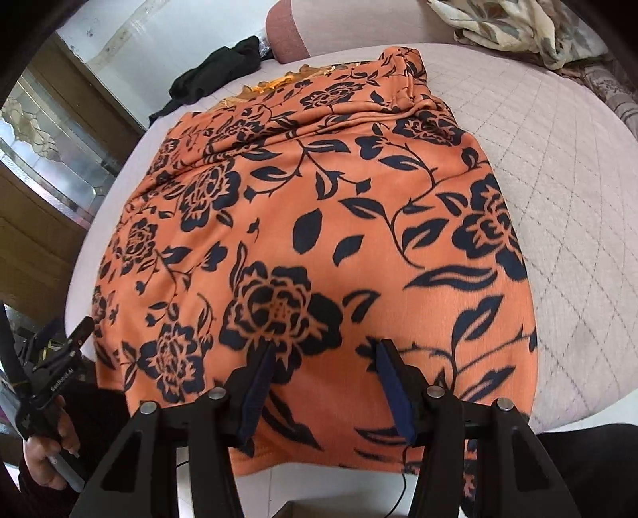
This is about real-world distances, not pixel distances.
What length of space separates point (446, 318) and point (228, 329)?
12.6 centimetres

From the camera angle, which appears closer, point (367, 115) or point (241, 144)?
point (367, 115)

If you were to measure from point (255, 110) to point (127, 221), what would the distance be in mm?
223

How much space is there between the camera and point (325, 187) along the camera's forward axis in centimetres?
16.3

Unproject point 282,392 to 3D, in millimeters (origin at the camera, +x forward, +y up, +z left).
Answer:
(129, -65, 23)

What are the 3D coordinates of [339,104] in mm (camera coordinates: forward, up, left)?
(193, 171, -17)

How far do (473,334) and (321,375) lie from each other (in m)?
0.08

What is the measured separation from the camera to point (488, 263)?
0.357 ft

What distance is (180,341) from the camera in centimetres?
15.7

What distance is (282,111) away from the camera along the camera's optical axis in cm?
23.2

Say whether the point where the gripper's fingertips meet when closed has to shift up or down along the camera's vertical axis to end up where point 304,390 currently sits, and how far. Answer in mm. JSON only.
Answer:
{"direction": "down", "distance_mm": 25}

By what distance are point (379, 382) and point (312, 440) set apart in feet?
0.18

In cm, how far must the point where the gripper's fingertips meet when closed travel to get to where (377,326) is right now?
3.1

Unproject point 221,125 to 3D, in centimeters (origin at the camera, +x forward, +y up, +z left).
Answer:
(26.2, 20.9, 13.8)

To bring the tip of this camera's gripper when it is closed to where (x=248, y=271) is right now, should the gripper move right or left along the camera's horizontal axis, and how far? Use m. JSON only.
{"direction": "left", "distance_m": 0.050}

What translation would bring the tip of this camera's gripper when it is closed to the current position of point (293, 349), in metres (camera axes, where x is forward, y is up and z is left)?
(0.003, -0.003, 0.018)

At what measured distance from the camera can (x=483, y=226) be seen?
11.7cm

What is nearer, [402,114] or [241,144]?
[402,114]

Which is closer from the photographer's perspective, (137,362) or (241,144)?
(137,362)

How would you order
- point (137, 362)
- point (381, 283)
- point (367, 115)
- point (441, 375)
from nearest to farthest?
point (441, 375) → point (381, 283) → point (137, 362) → point (367, 115)

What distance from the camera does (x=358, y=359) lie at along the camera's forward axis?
0.12 m

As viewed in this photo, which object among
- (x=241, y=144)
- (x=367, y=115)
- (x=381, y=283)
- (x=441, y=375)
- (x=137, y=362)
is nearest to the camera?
(x=441, y=375)

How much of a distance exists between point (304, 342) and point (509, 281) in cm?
11.8

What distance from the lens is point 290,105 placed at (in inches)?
9.15

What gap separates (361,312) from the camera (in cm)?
12.8

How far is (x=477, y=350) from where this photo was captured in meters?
0.10

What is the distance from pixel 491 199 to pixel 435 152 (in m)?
0.06
